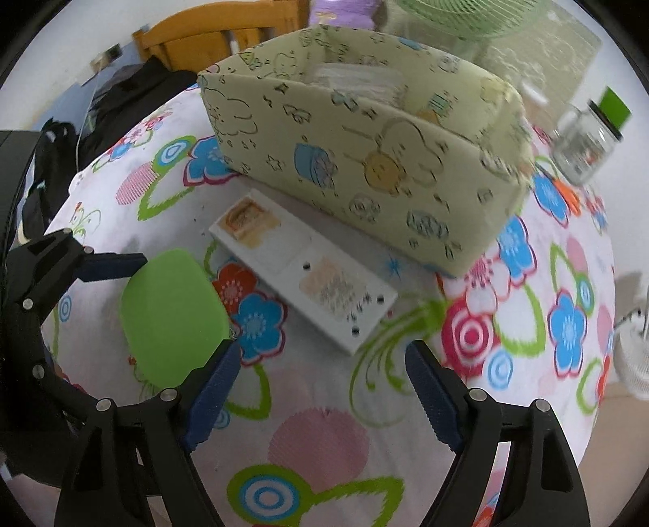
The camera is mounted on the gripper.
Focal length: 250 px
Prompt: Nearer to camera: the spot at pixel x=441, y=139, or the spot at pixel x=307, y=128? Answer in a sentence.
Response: That would be the spot at pixel x=441, y=139.

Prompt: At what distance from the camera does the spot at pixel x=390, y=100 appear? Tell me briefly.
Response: Approximately 17.5 centimetres.

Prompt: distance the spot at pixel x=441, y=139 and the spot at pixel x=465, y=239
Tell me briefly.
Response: Best guess: 5.5 centimetres.

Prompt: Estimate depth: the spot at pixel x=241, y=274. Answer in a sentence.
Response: The camera is 16.1 centimetres from the spot at pixel x=241, y=274.

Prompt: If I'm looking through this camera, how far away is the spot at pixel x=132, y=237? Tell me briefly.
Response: Around 17.3 centimetres.

